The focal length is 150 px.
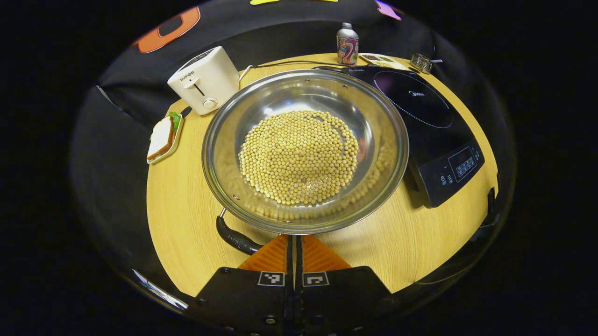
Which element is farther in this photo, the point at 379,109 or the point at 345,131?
the point at 345,131

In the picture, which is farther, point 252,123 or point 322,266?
point 252,123

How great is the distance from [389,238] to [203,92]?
452 millimetres

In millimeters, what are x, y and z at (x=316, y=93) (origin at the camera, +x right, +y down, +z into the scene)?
(31, -150, 223)

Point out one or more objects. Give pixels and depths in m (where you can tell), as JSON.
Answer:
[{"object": "black curved loop handle", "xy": [236, 239]}, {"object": "printed metal bottle", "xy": [347, 44]}, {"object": "wide steel pot", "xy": [306, 149], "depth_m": 0.222}, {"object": "counter", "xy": [187, 196], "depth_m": 0.231}, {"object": "induction cooktop", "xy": [430, 116]}, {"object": "small tray", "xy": [177, 136], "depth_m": 0.281}]

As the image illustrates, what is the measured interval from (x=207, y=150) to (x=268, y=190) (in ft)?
0.352

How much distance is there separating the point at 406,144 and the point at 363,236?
0.469 feet

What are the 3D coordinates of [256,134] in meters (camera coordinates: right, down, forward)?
(-0.070, -0.069, 0.240)

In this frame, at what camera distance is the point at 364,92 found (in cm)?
17.7

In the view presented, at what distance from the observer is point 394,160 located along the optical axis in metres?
0.142

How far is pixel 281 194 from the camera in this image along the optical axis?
201mm

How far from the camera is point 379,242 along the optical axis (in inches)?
6.39

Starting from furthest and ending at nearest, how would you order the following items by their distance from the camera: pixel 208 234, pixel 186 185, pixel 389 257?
pixel 186 185
pixel 208 234
pixel 389 257

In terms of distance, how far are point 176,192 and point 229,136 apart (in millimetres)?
190

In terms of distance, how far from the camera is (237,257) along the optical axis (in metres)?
0.179

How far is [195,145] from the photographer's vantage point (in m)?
0.274

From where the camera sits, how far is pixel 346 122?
0.724ft

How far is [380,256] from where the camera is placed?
0.503 feet
